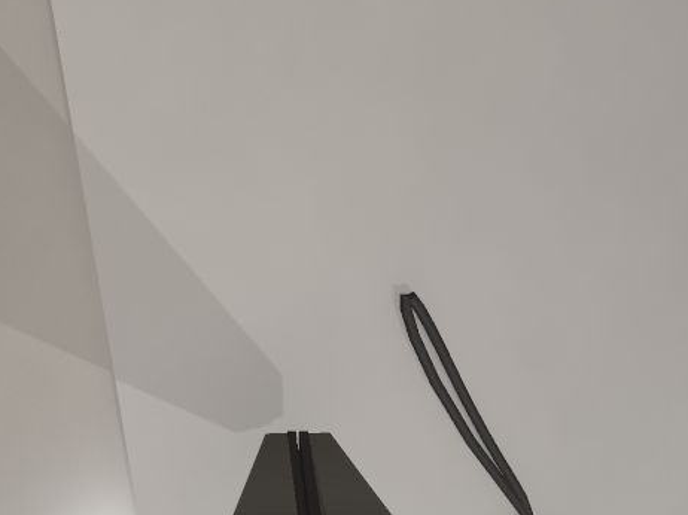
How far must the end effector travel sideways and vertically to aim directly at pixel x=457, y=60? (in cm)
right by 4.6 cm, up by 10.3 cm
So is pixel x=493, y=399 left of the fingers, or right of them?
right
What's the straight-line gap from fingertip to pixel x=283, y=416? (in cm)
1.1 cm
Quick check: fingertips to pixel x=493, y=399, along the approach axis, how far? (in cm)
2.5 cm
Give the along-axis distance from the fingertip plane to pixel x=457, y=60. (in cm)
2.4 cm
